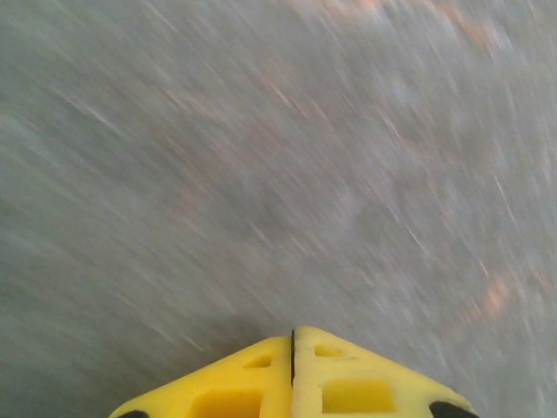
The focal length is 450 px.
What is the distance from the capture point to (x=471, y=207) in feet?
0.513

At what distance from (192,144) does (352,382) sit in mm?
53

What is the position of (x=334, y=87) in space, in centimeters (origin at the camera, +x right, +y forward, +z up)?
(1.5, 11.7, 3.2)

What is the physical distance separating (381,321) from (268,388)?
6.0 centimetres

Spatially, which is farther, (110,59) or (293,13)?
(293,13)

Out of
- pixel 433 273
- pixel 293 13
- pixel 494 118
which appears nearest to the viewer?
pixel 293 13

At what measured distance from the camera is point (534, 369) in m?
0.177

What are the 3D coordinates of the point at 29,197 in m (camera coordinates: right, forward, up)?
(-0.040, 0.072, 0.002)

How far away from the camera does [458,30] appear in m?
0.161

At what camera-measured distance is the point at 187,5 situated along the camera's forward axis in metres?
0.092

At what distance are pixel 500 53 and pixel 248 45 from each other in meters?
0.131

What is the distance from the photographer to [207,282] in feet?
0.298

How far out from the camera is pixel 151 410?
6.5 centimetres

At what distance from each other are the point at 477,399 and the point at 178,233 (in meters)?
0.121

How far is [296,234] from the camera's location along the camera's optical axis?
0.347ft

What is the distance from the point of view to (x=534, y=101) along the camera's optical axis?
198mm

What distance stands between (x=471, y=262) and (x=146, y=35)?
12.6cm

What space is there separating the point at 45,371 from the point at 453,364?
0.386 feet

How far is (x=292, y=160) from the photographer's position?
107mm

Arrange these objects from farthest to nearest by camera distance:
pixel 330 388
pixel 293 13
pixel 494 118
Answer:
pixel 494 118 > pixel 293 13 > pixel 330 388

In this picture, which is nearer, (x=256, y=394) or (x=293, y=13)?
(x=256, y=394)

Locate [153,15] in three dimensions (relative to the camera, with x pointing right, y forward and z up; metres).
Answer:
(-0.025, 0.087, 0.038)

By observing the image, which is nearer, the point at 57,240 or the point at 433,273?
the point at 57,240
